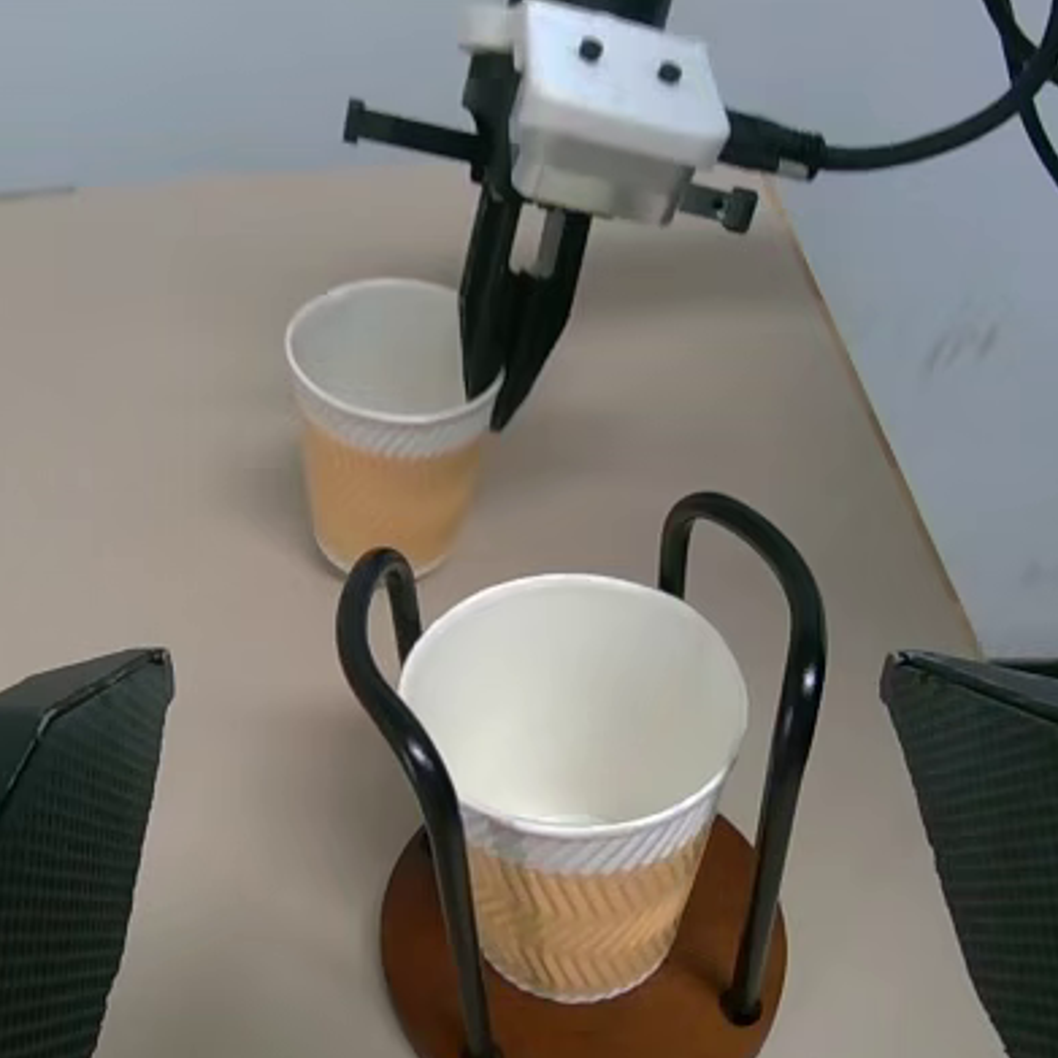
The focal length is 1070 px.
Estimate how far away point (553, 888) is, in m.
0.212
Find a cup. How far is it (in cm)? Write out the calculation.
Position in the image: (393, 434)
Edge pixels: (378, 279), (422, 571)
Span in the image = sqrt((422 - 378)**2 + (571 - 279)**2) = 295 px
Actual span ~ 10.0 cm
Depth = focal length * actual span / span in the image = 1070 * 10.0 / 295 = 36.3 cm
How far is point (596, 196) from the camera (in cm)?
24.8
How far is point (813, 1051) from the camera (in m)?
0.246
